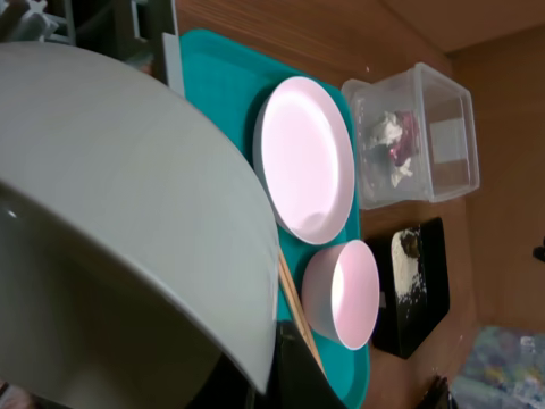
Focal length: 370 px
How far off is the surface at (459, 164) from whoever took this picture? No need to be exact. -> 29 inches
Depth estimate for the surface at (418, 207), please. No need to be exact. -> 29 inches
Estimate the distance between the camera and the surface at (246, 55). No need to be exact. -> 14 inches
Need to know if the surface at (36, 374) is further from the camera than the surface at (312, 312). Answer yes or no. -> no
Between the surface at (459, 164) and the surface at (246, 55), how far is it? No need to be exact. -> 21 inches
